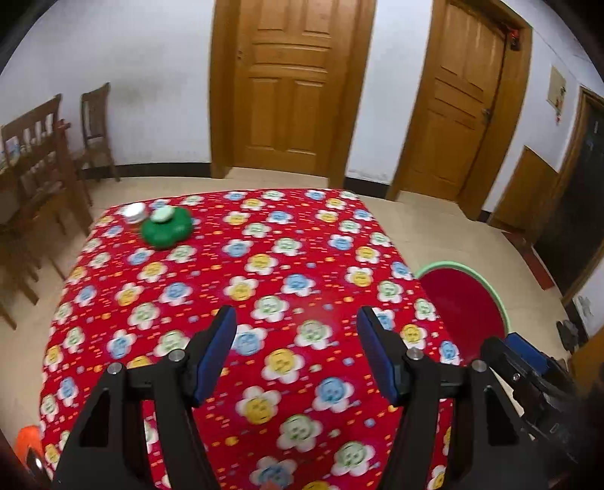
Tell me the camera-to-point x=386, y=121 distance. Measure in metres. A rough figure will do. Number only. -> 1.27
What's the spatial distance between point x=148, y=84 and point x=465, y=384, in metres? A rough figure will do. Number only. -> 1.97
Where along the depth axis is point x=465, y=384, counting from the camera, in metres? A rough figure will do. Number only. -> 0.05
